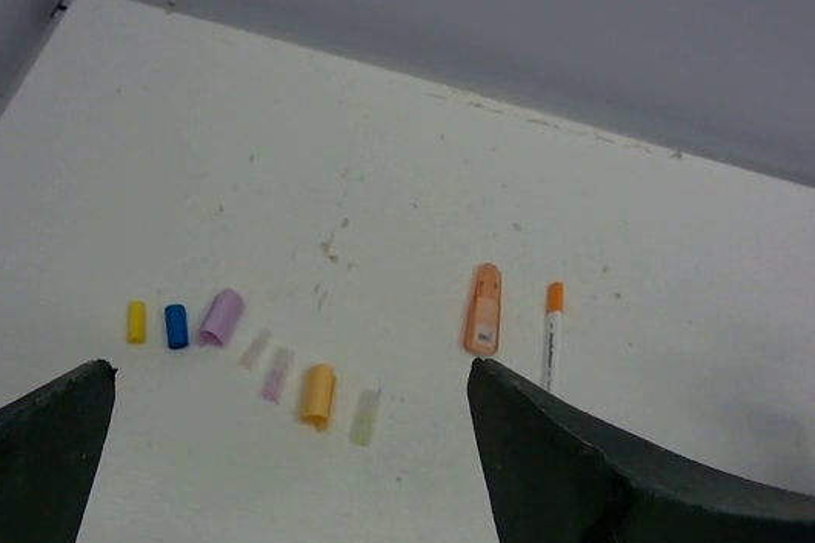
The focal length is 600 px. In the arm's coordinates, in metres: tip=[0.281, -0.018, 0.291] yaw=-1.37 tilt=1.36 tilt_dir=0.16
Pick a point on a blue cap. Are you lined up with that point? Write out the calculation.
Blue cap: pixel (177, 334)
Where the gripper would land if lowered vertically: (245, 524)
Gap right in the picture ≈ -0.057 m
Gap up in the picture ≈ 0.126 m
Picture right, in the arm's axes = (cos(yaw), sin(yaw)) = (cos(-1.37), sin(-1.37)) = (0.199, -0.980)
Picture up, in the arm's axes = (-sin(yaw), cos(yaw)) = (0.980, 0.199)
Move = gap right × picture right + gap up × picture up = -0.057 × (0.199, -0.980) + 0.126 × (0.980, 0.199) = (0.112, 0.081) m
Target = tip + move = (0.281, -0.018) + (0.112, 0.081) = (0.393, 0.063) m
Length of the move = √(0.112² + 0.081²) = 0.138 m
Lined up (within 0.02 m)? 0.138 ≥ 0.02, so no
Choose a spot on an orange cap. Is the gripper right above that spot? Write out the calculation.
Orange cap: pixel (557, 293)
Where the gripper would land if lowered vertically: (245, 524)
Gap right in the picture ≈ 0.258 m
Gap up in the picture ≈ 0.191 m
Picture right, in the arm's axes = (cos(yaw), sin(yaw)) = (cos(-1.37), sin(-1.37)) = (0.199, -0.980)
Picture up, in the arm's axes = (-sin(yaw), cos(yaw)) = (0.980, 0.199)
Move = gap right × picture right + gap up × picture up = 0.258 × (0.199, -0.980) + 0.191 × (0.980, 0.199) = (0.239, -0.215) m
Target = tip + move = (0.281, -0.018) + (0.239, -0.215) = (0.520, -0.233) m
Length of the move = √(0.239² + (-0.215)²) = 0.321 m
Lined up (within 0.02 m)? 0.321 ≥ 0.02, so no
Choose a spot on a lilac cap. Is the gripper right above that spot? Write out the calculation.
Lilac cap: pixel (225, 311)
Where the gripper would land if lowered vertically: (245, 524)
Gap right in the picture ≈ -0.025 m
Gap up in the picture ≈ 0.145 m
Picture right, in the arm's axes = (cos(yaw), sin(yaw)) = (cos(-1.37), sin(-1.37)) = (0.199, -0.980)
Picture up, in the arm's axes = (-sin(yaw), cos(yaw)) = (0.980, 0.199)
Move = gap right × picture right + gap up × picture up = -0.025 × (0.199, -0.980) + 0.145 × (0.980, 0.199) = (0.137, 0.053) m
Target = tip + move = (0.281, -0.018) + (0.137, 0.053) = (0.418, 0.035) m
Length of the move = √(0.137² + 0.053²) = 0.147 m
Lined up (within 0.02 m)? 0.147 ≥ 0.02, so no
